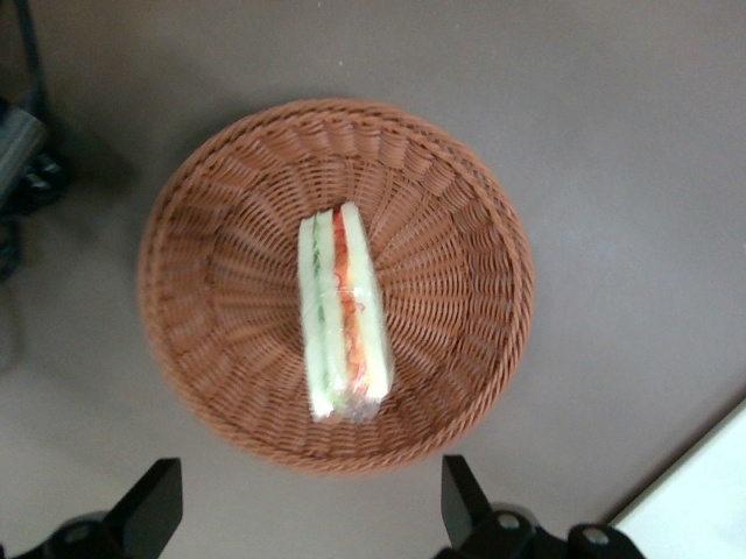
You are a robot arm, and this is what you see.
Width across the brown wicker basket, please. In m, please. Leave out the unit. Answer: 0.295
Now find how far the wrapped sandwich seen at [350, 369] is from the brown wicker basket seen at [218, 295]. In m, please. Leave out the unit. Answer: 0.143
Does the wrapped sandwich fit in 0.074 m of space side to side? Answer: yes
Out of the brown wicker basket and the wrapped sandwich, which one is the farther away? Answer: brown wicker basket
